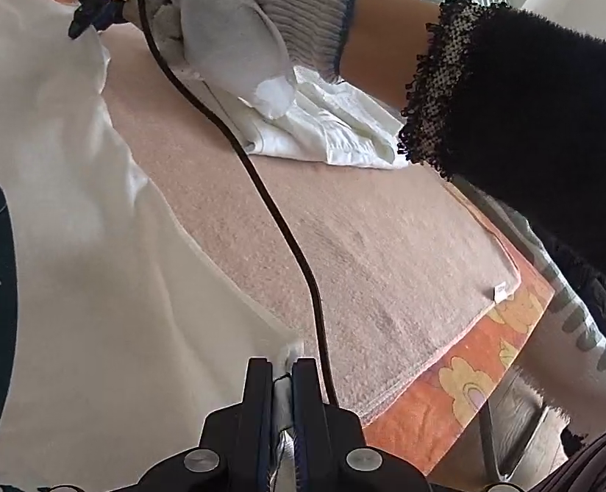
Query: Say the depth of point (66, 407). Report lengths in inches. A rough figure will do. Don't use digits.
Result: five inches
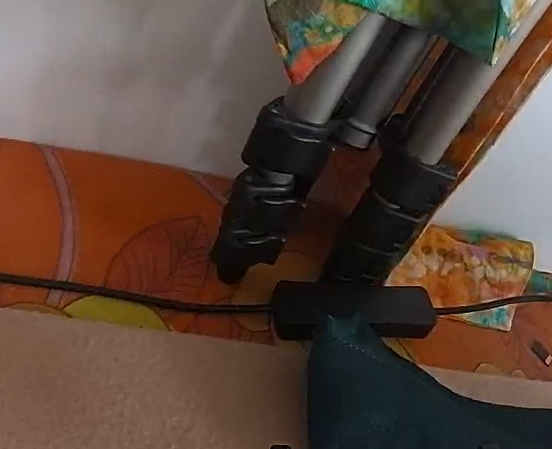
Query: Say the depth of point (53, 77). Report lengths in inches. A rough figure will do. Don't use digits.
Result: eight inches
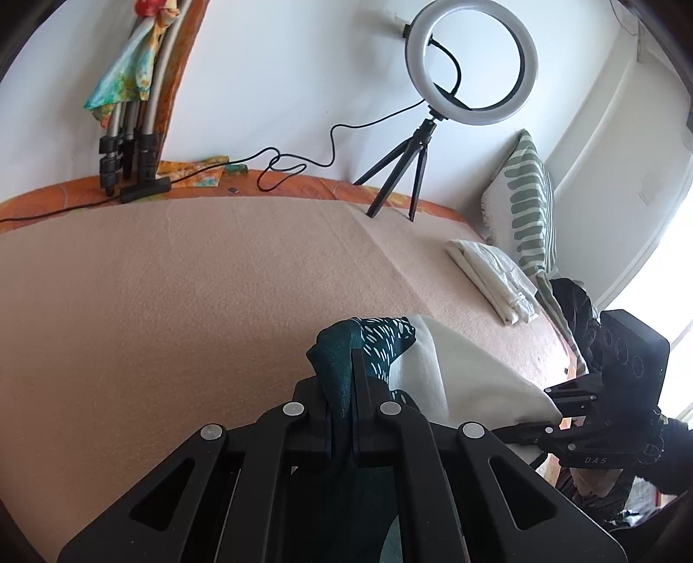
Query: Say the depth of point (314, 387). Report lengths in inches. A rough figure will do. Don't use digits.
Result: four inches
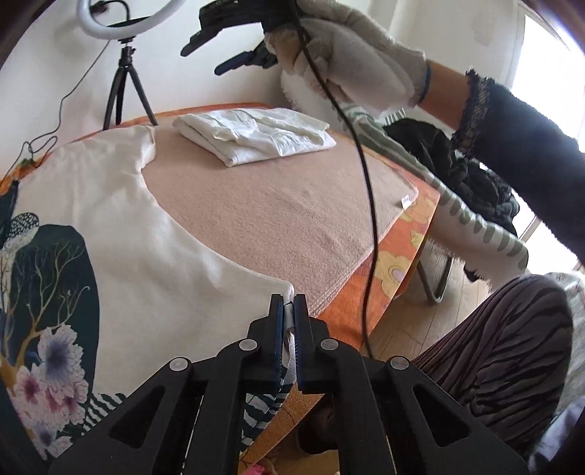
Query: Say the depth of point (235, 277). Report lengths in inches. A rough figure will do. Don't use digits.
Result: six inches
